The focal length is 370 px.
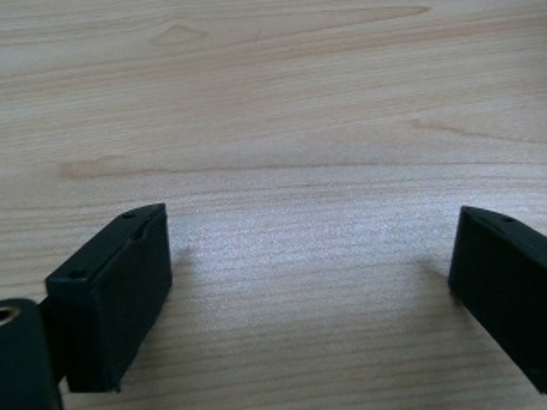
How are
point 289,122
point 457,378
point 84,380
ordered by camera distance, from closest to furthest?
point 84,380 → point 457,378 → point 289,122

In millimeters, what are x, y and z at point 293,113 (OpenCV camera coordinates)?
(7, -32, 128)

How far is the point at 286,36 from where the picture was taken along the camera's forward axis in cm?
14.5

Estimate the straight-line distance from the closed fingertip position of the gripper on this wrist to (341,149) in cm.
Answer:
2.9

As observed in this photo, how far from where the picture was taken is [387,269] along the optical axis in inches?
4.09

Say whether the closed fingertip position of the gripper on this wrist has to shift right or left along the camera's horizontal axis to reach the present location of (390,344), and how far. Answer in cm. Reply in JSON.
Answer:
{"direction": "right", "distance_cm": 2.0}

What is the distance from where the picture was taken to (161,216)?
8.4 centimetres

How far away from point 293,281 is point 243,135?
51 millimetres

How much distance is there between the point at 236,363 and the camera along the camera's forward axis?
93 mm

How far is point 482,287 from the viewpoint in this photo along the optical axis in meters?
0.08

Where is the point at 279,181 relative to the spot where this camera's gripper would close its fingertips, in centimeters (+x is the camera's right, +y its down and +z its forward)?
(-0.8, -1.4, 0.4)

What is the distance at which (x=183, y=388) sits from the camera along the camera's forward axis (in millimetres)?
90

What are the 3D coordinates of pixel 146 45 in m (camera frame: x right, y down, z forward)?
(-0.049, -0.062, 0.143)

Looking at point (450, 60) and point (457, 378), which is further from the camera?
point (450, 60)

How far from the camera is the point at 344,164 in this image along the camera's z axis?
11.9 cm

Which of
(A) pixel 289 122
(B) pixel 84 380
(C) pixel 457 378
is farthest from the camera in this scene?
(A) pixel 289 122

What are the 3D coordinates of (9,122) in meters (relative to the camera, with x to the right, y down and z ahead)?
(-0.091, -0.029, 0.126)

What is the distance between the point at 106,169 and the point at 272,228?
0.06 m

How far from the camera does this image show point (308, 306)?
0.326 feet

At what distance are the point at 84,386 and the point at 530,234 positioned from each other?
90 mm

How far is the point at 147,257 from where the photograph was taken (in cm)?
7.7

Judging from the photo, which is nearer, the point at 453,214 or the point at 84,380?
the point at 84,380

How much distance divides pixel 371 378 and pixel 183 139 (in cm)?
9.0

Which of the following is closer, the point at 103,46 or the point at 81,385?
the point at 81,385

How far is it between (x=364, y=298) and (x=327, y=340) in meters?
0.01

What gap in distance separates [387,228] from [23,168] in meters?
0.12

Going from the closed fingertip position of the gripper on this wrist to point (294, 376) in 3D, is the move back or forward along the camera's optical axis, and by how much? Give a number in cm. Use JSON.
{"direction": "back", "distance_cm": 2.1}
